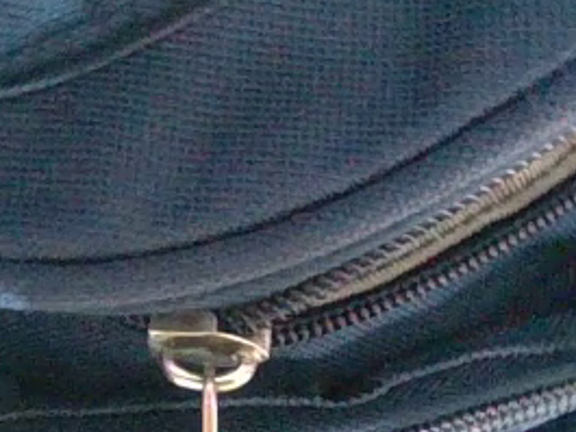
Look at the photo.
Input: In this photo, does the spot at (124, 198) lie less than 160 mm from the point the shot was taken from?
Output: Yes
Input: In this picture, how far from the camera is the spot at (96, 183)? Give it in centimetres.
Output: 10.3 cm
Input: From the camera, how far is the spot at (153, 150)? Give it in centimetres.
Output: 10.3 cm
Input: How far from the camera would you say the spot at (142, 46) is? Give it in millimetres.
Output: 101 mm
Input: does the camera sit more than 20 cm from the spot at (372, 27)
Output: No
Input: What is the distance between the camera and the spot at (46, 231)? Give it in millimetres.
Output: 103 mm
